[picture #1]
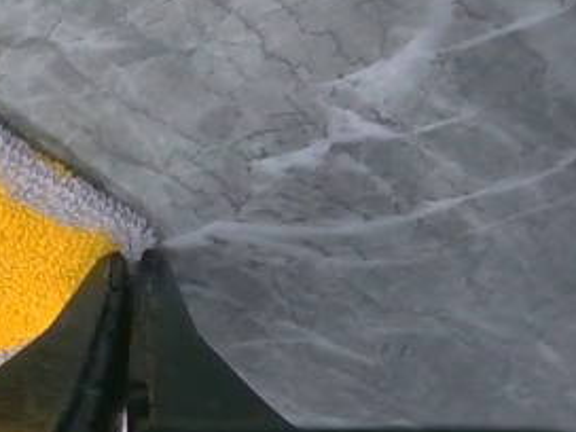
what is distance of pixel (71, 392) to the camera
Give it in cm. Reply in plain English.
Roughly 8.4 cm from the viewpoint.
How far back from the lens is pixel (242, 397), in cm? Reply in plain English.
It's roughly 8.6 cm from the lens.
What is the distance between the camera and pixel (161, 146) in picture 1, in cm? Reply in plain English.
Maybe 13.7 cm.
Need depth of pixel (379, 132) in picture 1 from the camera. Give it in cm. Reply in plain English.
About 13.4 cm.
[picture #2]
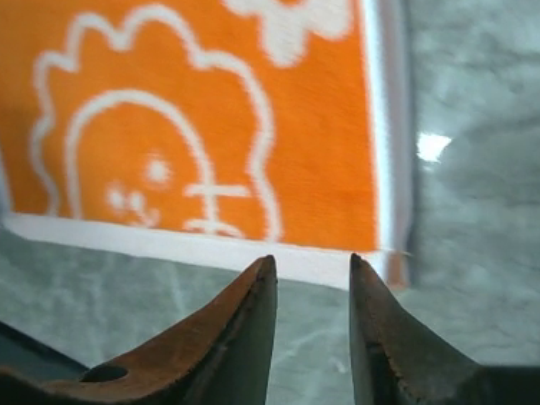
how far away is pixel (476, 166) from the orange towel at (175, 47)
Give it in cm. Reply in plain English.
Best guess: 12.2 cm.
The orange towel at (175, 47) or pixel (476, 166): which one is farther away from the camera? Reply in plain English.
My answer is the orange towel at (175, 47).
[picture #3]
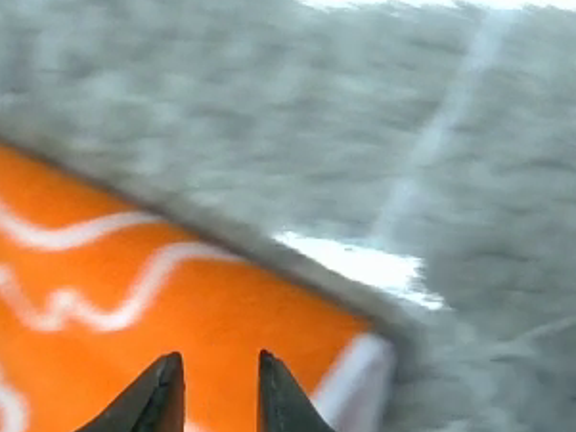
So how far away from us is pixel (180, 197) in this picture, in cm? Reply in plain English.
Maybe 21.5 cm.
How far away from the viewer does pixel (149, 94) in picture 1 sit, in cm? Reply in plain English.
Around 13.2 cm.
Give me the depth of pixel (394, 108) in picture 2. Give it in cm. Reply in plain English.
Maybe 17.9 cm.
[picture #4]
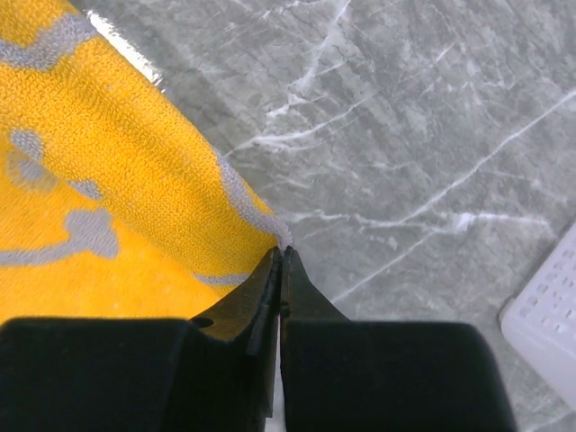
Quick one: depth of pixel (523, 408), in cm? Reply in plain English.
Roughly 30.2 cm.
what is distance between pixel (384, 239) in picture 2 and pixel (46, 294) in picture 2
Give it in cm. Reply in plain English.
About 25.0 cm, straight-line.
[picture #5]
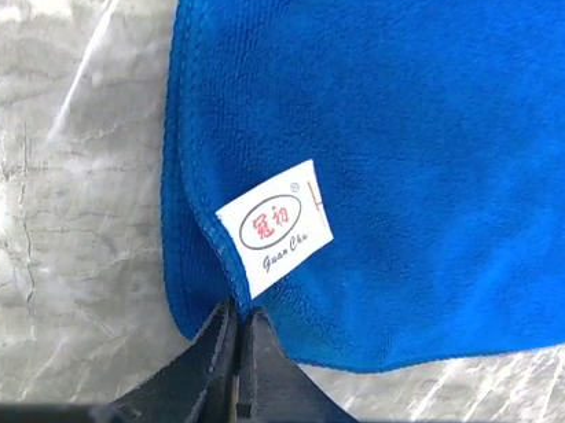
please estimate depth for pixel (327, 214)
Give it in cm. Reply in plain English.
I'd estimate 16.6 cm.
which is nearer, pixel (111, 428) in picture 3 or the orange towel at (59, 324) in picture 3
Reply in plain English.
It looks like pixel (111, 428) in picture 3 is nearer.
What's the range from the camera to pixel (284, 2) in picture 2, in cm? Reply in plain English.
That's 18.7 cm.
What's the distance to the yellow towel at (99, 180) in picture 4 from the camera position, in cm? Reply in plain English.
That's 12.8 cm.
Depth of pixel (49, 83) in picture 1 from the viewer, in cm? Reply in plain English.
I'd say 13.2 cm.
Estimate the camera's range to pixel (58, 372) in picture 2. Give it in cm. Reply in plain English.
I'd say 39.0 cm.
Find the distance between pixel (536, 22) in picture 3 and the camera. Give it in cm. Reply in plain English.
Approximately 15.1 cm.
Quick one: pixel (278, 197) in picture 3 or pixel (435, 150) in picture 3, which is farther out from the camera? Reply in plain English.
I think pixel (278, 197) in picture 3.
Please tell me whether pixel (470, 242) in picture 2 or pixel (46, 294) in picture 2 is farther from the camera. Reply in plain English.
Farther: pixel (46, 294) in picture 2
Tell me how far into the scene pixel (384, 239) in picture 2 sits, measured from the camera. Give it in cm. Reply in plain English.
Its depth is about 19.6 cm.
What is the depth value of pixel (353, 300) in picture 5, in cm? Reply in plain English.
Close to 18.1 cm.
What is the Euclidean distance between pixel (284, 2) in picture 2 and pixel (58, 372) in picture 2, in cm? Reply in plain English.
~30.8 cm
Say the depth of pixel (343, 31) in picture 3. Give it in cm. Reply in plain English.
Its depth is about 17.7 cm.
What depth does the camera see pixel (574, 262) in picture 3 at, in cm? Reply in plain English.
About 15.3 cm from the camera.
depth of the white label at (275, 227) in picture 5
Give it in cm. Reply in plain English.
That's 15.6 cm.
